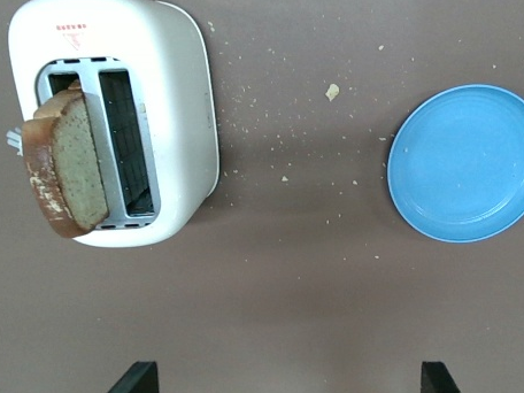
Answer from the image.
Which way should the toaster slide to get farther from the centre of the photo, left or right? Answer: left
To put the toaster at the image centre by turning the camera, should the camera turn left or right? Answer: left
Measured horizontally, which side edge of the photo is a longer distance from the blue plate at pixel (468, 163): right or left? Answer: left
